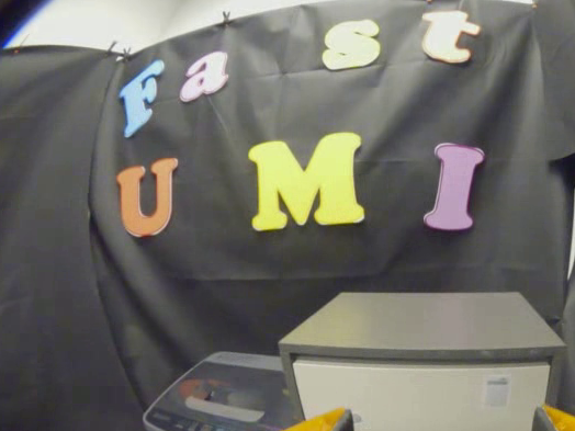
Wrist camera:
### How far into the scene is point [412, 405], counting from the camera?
Maybe 0.331 meters.

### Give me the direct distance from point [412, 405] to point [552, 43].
It comes to 1.007 meters.

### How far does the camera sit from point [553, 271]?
It's roughly 0.650 meters from the lens.

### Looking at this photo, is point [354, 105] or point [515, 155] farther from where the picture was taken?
Point [354, 105] is farther.

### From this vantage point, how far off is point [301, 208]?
Point [301, 208] sits about 0.932 meters away.

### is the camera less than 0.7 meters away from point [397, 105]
no

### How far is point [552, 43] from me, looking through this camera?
That's 0.645 meters.

